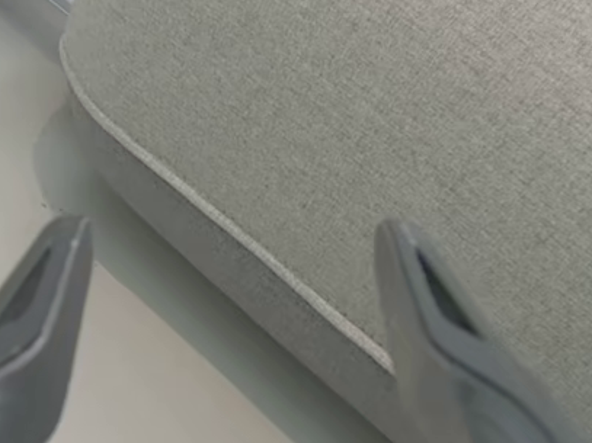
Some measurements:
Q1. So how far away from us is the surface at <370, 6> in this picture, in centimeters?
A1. 31.5 centimeters

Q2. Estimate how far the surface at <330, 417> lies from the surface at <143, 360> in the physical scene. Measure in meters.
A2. 0.135 meters

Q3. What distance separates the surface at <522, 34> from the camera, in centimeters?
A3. 29.9 centimeters

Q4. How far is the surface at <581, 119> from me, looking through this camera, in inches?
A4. 11.7 inches

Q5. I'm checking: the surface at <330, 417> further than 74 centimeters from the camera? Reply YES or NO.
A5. NO

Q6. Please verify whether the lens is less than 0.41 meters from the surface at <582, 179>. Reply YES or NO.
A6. YES

